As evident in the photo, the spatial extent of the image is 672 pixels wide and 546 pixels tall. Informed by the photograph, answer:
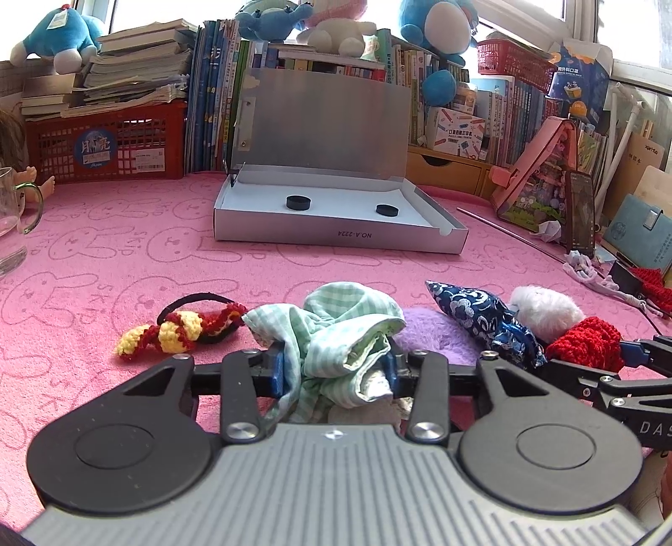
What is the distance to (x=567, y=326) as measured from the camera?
19.4 centimetres

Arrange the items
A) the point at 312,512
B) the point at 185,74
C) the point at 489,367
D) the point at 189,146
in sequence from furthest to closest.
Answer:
the point at 189,146
the point at 185,74
the point at 489,367
the point at 312,512

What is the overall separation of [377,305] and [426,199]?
0.37 meters

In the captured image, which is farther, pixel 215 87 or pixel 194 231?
pixel 215 87

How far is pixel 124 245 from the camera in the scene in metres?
0.28

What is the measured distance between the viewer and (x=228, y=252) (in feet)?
0.99

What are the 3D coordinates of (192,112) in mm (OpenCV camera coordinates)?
(-254, -266, 467)

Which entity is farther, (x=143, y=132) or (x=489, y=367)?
(x=143, y=132)

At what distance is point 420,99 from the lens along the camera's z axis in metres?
0.59

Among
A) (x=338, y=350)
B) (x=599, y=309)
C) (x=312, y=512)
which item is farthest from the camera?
(x=599, y=309)

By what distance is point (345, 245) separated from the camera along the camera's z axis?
13.46 inches

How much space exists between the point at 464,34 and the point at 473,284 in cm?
61.1

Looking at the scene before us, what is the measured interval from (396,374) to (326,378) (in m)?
0.03

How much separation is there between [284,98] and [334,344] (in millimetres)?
510

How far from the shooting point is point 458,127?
1.908 feet

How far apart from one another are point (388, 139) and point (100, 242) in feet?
1.62

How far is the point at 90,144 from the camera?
425 millimetres

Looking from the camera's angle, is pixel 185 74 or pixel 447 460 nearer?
pixel 447 460

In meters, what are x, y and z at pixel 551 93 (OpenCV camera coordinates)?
(0.591, -0.467, 0.613)

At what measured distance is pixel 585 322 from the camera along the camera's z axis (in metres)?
0.18

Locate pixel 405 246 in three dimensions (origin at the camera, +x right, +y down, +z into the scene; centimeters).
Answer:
(8.1, -2.0, 35.6)

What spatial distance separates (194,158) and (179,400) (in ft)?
1.78

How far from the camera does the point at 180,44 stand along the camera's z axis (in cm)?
40.2
